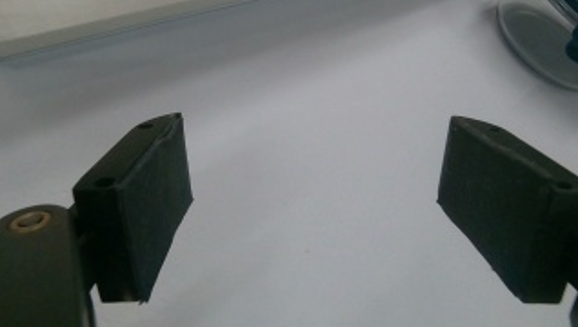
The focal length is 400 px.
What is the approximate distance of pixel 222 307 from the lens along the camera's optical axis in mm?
169

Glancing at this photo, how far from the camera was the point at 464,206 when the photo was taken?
0.336 ft

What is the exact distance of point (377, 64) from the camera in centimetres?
28.2

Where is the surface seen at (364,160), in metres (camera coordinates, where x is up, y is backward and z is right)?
(0.002, -0.235, 0.045)

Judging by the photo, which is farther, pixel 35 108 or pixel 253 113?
pixel 253 113

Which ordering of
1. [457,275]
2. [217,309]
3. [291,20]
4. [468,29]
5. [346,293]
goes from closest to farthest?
[217,309], [346,293], [457,275], [291,20], [468,29]

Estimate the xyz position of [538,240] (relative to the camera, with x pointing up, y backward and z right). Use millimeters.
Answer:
(-15, -78, 50)

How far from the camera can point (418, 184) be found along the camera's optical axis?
239 millimetres

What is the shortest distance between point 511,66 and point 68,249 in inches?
14.69

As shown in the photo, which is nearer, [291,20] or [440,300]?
[440,300]

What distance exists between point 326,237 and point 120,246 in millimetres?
137

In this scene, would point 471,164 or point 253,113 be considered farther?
point 253,113

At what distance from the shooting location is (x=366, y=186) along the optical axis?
226 millimetres

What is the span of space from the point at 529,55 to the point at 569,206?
335 mm

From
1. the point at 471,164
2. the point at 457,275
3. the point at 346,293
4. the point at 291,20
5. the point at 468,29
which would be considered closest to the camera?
the point at 471,164

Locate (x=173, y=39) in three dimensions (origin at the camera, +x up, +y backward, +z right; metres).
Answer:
(0.074, -0.232, -0.069)

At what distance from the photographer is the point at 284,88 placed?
0.24 m

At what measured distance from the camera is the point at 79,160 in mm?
179

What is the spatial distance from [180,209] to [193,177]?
0.09 m

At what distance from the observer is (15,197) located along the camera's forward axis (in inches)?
6.42

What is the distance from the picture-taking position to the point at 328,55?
27.0 cm

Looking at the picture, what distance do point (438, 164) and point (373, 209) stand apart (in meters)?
0.07
